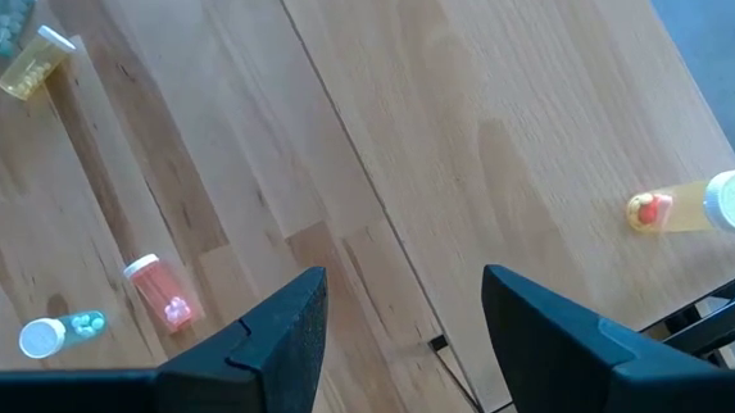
<question>Which one is deeper in the image, the surface at <186, 81> or the surface at <493, 50>? Reply in plain English.</question>
<answer>Comparing how far the surface at <493, 50> and the surface at <186, 81> are from the camera, the farther is the surface at <186, 81>.</answer>
<question>Which lies at a shorter distance from the camera: the surface at <675, 193> or the surface at <536, 180>? Reply in plain English.</question>
<answer>Of the surface at <675, 193> and the surface at <536, 180>, the shallower in depth is the surface at <675, 193>.</answer>
<question>distance from camera to the surface at <466, 196>, in inches? No need to be exact. Reply in plain English.</question>
<answer>Along the camera's viewing axis, the surface at <466, 196> is 9 inches out.</answer>
<question>the depth at the surface at <416, 214>, in inches? No need to be exact. Reply in plain English.</question>
<answer>The surface at <416, 214> is at a depth of 9 inches.</answer>
<question>Is the surface at <699, 291> nearer than 4 inches to the camera or not? Answer yes or no.</question>
<answer>No.</answer>
<question>In the actual world, the surface at <186, 81> is how far from the surface at <416, 214>, in inches? No need to be exact. Reply in plain English.</question>
<answer>The 3D distance between the surface at <186, 81> and the surface at <416, 214> comes to 11 inches.</answer>
